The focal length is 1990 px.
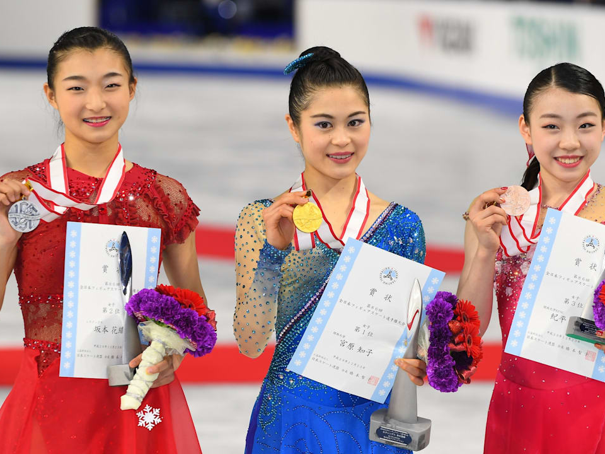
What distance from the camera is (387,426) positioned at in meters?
3.66

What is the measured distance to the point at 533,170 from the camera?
4.31 m

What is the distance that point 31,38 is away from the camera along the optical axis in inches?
1408

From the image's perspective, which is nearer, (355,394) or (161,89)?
(355,394)

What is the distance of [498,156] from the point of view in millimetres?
19570

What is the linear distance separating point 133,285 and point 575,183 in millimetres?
961

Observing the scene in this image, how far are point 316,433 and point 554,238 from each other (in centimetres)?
62

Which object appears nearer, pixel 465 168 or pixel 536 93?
pixel 536 93

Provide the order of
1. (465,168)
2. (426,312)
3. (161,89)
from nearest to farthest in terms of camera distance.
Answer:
(426,312)
(465,168)
(161,89)

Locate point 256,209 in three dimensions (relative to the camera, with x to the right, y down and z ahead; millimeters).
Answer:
(-93, -37, 4048)

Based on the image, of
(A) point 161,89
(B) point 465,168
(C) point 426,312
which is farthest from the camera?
(A) point 161,89

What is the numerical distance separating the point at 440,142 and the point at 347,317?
18.0 meters

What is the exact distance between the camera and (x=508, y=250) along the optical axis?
4.13 meters

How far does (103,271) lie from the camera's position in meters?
3.83

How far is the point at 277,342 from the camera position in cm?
418

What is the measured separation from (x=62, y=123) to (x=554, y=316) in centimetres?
112

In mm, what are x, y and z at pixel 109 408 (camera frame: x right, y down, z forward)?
(-386, 365, 3998)

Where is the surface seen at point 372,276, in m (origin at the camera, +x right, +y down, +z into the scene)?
(0.13, 0.09, 3.80)

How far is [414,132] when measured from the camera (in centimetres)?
2358

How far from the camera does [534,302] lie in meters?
3.86

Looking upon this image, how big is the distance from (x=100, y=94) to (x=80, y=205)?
22 cm

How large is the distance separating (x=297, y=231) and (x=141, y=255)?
321 millimetres

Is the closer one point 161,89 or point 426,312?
point 426,312
